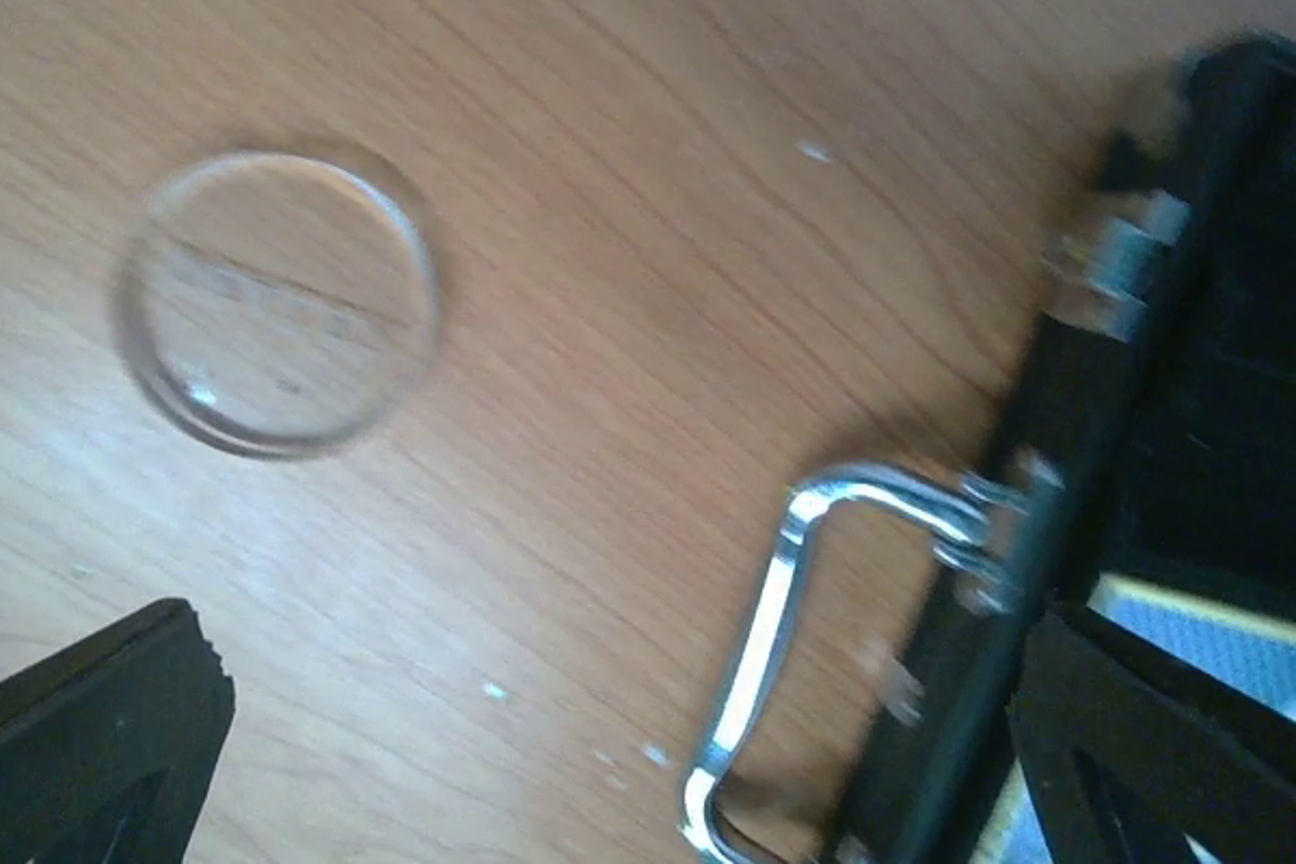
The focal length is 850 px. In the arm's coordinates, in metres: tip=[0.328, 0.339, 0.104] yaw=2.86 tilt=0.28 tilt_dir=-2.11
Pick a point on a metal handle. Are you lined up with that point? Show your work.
Metal handle: at (957, 519)
Spot straight below the gripper: (588, 428)
Offset right in the picture ≈ 0.074 m
Offset up in the picture ≈ -0.014 m
Picture right, in the arm's axes = (cos(yaw), sin(yaw)) = (cos(2.86), sin(2.86)) = (-0.961, 0.278)
Picture up, in the arm's axes = (-sin(yaw), cos(yaw)) = (-0.278, -0.961)
Move = offset right · picture right + offset up · picture up = 0.074 · (-0.961, 0.278) + (-0.014) · (-0.278, -0.961) = (-0.067, 0.034) m
Goal = tip + move = (0.328, 0.339) + (-0.067, 0.034) = (0.261, 0.373) m
Length of the move = √((-0.067)² + 0.034²) = 0.075 m
Lined up (within 0.02 m)? 0.075 ≥ 0.02, so no
